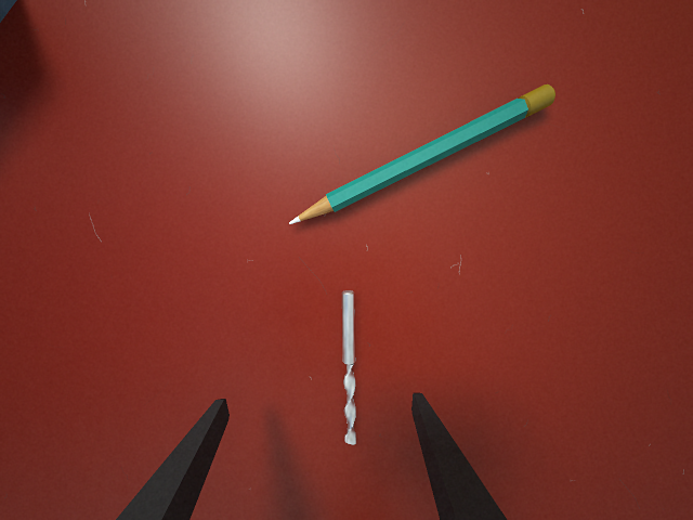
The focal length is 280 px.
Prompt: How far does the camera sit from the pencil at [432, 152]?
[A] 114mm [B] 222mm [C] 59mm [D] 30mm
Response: A

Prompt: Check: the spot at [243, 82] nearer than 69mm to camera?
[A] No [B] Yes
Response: A

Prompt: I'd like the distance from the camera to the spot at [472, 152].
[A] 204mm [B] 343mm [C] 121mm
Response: C

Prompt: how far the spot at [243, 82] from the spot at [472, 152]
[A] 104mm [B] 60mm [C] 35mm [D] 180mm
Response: A

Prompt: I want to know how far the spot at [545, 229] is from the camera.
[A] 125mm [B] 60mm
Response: A

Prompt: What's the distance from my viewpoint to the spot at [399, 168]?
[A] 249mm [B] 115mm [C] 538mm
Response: B

